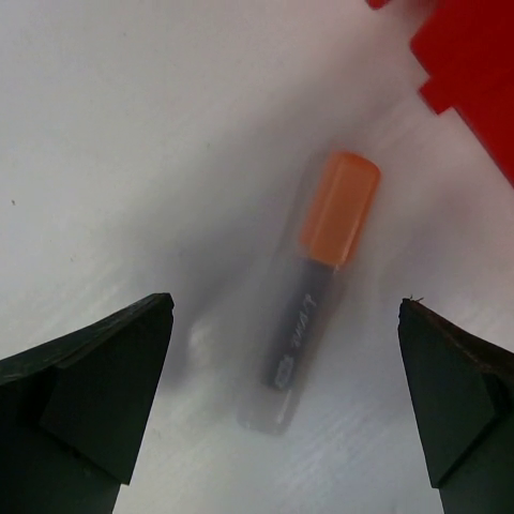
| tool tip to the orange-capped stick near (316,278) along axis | 1.8 cm |
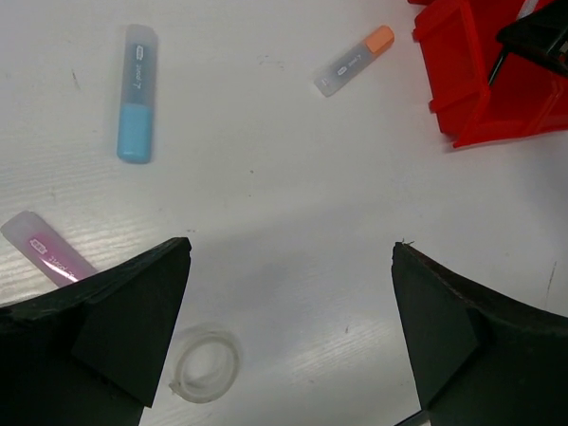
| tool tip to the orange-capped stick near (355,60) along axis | 29.1 cm |
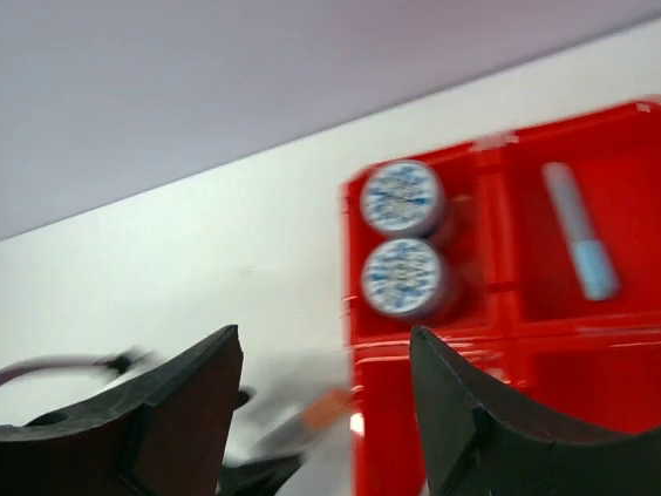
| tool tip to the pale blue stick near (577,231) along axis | 17.1 cm |
